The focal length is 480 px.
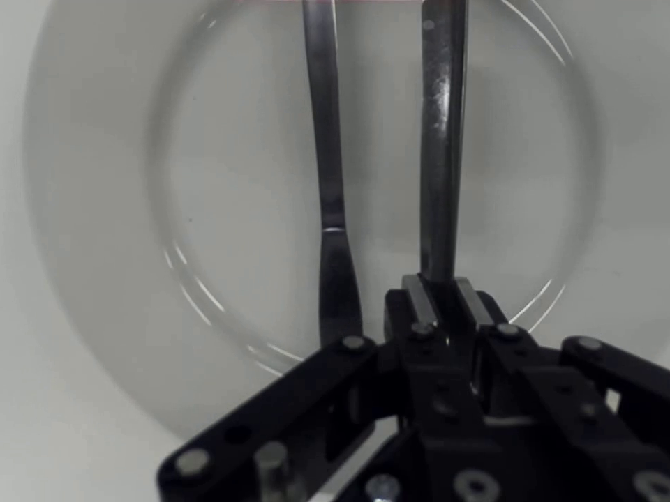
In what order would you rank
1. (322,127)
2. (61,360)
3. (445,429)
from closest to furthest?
1. (445,429)
2. (322,127)
3. (61,360)

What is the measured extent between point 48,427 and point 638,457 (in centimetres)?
22.9

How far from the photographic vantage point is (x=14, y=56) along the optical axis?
19.9cm

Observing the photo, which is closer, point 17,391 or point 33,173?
point 33,173

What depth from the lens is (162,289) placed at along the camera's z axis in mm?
194

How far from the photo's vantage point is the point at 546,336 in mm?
192

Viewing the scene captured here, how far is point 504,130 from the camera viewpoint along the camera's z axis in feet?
0.611

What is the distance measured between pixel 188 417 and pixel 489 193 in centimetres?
15.0

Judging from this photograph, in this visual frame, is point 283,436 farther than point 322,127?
No

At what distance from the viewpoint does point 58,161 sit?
18.1 centimetres

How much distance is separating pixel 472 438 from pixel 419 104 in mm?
139

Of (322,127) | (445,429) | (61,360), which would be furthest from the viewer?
(61,360)

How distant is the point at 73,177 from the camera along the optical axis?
0.183 metres

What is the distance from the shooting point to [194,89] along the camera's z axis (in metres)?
0.190

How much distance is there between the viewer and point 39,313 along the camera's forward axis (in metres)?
0.210

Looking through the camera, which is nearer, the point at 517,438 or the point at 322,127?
the point at 517,438

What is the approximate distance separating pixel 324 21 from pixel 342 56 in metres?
0.016

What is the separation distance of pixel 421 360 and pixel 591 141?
0.128 metres

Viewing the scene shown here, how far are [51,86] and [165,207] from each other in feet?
0.192

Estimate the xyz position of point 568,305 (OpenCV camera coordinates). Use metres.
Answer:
(0.094, 0.022, 0.190)

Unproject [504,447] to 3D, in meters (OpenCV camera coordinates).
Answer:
(0.030, 0.034, 0.083)

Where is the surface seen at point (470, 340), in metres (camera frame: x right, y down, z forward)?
(0.039, 0.026, 0.137)

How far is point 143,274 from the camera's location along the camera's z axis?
0.192m
